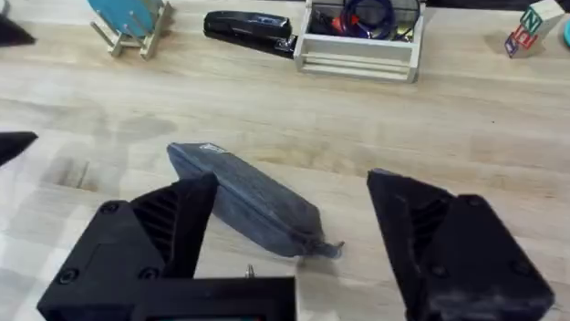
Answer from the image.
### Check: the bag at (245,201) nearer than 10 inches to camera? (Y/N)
N

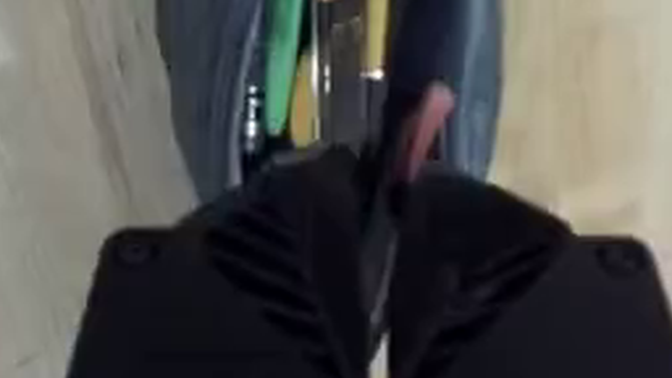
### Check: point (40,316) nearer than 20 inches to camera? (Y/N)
Y

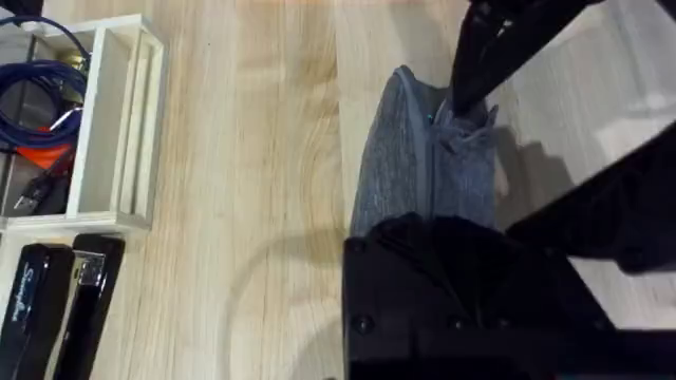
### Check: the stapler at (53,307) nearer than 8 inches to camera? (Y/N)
N

